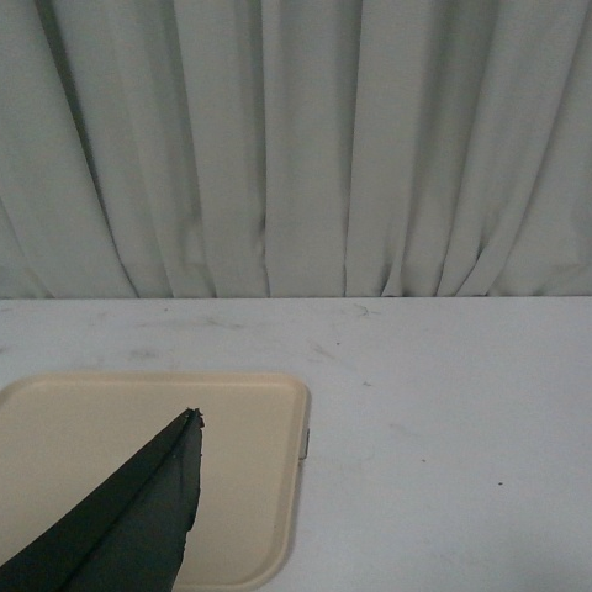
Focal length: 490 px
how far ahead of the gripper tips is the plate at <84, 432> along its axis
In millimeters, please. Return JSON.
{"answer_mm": 250}
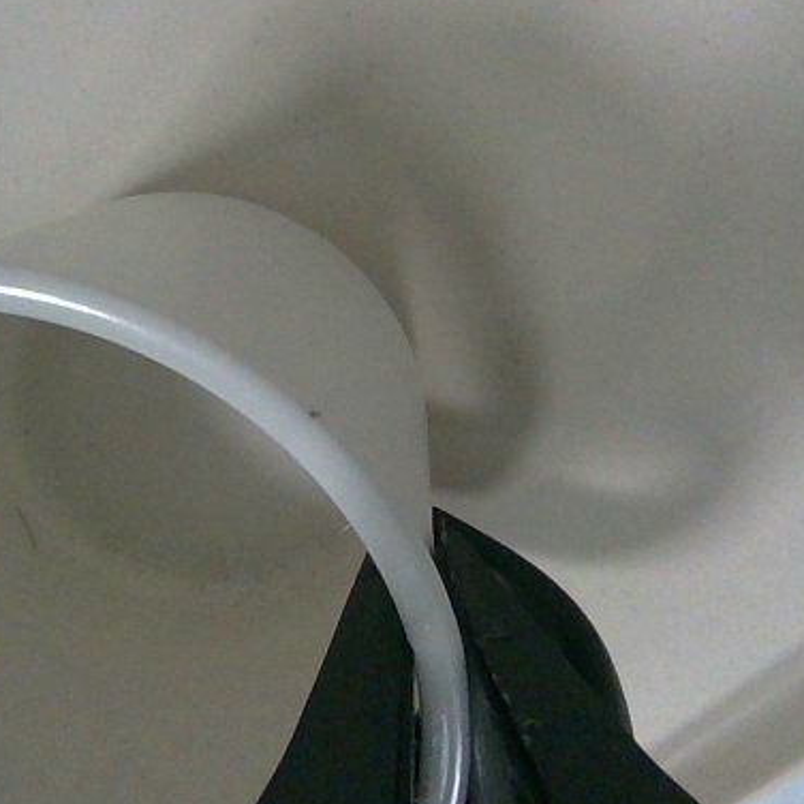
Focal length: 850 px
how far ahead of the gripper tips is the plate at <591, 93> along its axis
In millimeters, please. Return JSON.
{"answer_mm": 68}
